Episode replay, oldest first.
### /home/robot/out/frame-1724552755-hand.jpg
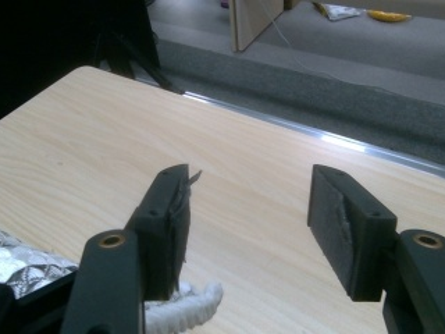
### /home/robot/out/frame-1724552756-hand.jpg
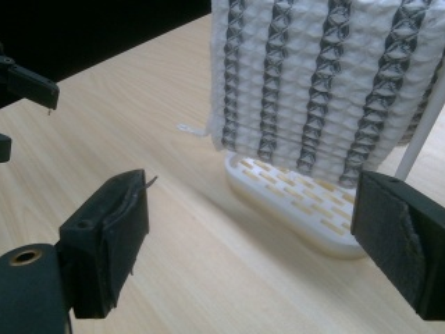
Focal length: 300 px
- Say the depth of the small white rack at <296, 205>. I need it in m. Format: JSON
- {"estimate_m": 0.3}
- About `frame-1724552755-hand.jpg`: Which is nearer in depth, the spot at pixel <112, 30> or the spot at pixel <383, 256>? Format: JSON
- {"estimate": "spot at pixel <383, 256>"}
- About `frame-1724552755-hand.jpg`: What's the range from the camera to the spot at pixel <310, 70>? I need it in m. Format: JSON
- {"estimate_m": 1.6}
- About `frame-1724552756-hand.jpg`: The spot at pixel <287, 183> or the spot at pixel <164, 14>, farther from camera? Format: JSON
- {"estimate": "spot at pixel <164, 14>"}
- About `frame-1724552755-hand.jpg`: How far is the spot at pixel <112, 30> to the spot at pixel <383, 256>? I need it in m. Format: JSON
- {"estimate_m": 1.6}
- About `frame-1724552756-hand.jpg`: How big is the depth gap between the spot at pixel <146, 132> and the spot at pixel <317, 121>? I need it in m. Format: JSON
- {"estimate_m": 0.2}
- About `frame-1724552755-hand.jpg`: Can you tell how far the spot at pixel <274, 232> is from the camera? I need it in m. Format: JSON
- {"estimate_m": 0.3}
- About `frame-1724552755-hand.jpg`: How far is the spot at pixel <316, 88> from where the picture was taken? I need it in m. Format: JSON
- {"estimate_m": 1.5}
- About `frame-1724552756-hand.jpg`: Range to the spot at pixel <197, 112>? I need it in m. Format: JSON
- {"estimate_m": 0.4}
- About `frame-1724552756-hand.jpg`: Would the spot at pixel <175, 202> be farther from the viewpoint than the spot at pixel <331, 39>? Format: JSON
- {"estimate": true}
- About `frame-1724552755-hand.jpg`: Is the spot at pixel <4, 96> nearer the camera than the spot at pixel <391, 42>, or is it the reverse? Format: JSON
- {"estimate": "spot at pixel <4, 96>"}
